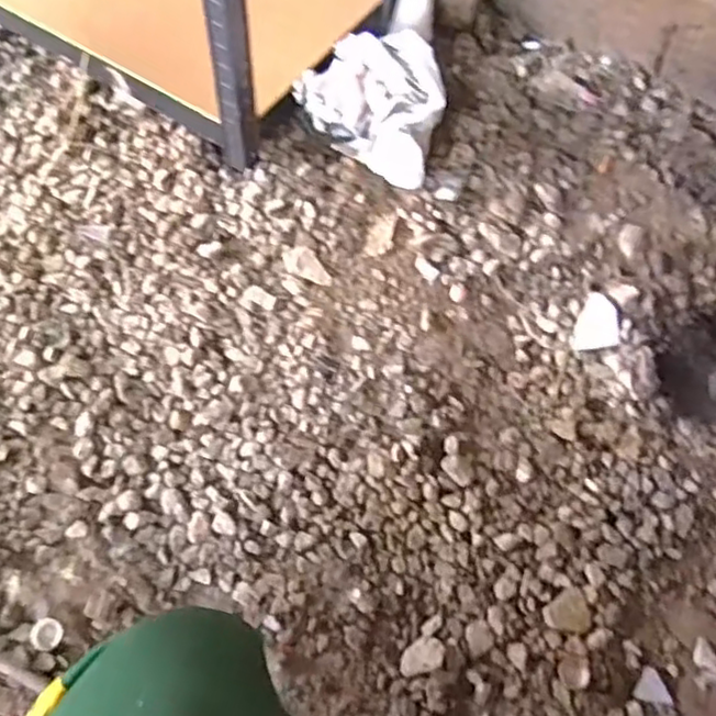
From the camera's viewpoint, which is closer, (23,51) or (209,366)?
(209,366)

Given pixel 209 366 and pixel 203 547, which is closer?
pixel 203 547

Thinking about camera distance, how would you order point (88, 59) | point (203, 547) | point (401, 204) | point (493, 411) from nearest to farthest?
point (203, 547) < point (493, 411) < point (401, 204) < point (88, 59)

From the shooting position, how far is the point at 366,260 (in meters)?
0.977

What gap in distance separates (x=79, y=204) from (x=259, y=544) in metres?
0.577

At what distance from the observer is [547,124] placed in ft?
3.588

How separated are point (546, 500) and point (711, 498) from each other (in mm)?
196

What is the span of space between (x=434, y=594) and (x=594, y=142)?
71.2 cm

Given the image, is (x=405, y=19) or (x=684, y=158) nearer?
(x=684, y=158)

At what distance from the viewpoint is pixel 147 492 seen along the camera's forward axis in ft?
2.729

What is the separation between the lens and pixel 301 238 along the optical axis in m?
0.993

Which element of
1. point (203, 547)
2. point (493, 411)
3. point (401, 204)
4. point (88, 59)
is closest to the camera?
point (203, 547)

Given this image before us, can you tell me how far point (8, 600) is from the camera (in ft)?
2.551

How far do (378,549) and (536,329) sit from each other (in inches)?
14.30

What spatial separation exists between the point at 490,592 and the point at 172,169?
0.746 meters

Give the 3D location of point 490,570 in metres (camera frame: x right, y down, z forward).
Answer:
(0.151, 0.242, 0.796)

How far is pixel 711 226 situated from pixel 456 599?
2.037ft

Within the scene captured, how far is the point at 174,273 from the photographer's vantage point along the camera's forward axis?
3.223 feet

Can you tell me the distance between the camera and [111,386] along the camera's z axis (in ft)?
2.946

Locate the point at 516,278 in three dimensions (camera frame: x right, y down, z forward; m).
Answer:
(0.220, -0.110, 0.972)

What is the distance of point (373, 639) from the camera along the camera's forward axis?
2.507 ft

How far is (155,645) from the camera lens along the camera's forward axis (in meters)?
0.470

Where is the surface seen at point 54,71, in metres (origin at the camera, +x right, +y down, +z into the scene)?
(-0.496, -0.467, 1.149)
